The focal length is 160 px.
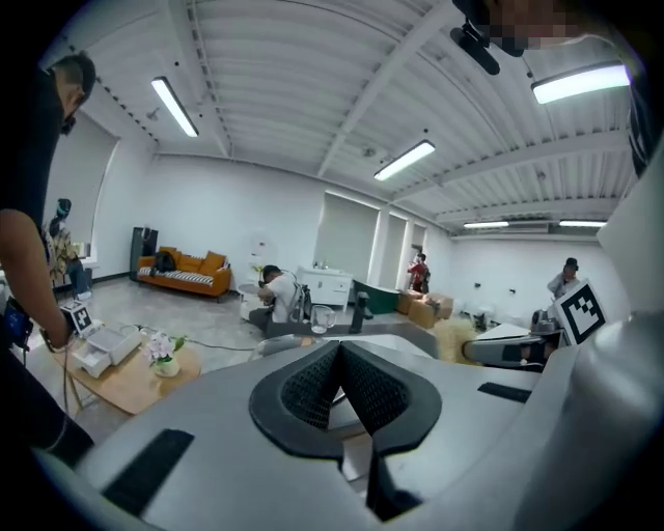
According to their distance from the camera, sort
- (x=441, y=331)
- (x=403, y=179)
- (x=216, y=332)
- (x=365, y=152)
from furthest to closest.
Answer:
1. (x=403, y=179)
2. (x=365, y=152)
3. (x=216, y=332)
4. (x=441, y=331)

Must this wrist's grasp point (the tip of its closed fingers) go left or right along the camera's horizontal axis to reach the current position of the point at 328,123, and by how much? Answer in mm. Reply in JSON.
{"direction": "left", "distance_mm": 130}

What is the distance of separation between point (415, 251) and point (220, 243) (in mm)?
4990

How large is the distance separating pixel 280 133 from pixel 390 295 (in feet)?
12.563

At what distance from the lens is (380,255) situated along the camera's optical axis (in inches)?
156.24

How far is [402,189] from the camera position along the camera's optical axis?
3360 mm

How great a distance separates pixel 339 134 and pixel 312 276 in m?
2.348

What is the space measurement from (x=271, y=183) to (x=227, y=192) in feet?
2.952

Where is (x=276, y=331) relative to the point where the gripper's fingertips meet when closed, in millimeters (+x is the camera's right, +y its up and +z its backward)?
(-241, -205, -446)

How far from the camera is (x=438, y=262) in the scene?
15.501 ft

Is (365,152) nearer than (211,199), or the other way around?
(365,152)

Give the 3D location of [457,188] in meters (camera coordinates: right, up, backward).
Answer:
(2.463, 1.570, -2.576)

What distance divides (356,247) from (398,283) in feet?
5.551

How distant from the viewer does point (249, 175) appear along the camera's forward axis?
2.701 m

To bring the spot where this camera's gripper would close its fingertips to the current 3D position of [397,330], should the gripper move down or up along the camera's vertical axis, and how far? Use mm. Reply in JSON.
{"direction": "down", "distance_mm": 301}

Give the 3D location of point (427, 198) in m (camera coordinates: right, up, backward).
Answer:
(2.257, 1.639, -3.418)

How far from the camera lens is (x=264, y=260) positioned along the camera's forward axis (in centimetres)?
285.1

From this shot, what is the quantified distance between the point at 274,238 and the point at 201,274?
155.5 cm

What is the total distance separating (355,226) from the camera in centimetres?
373.4

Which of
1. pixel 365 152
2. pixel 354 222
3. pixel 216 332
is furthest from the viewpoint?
pixel 354 222

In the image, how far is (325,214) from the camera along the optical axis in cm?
340.0

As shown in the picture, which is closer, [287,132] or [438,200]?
[287,132]

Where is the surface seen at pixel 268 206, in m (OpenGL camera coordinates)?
(-1.384, 1.161, -2.910)

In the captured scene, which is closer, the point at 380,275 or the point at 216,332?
the point at 216,332

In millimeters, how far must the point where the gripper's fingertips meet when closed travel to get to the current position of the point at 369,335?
653

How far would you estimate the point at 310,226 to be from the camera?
3271 mm

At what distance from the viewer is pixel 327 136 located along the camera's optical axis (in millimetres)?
2041
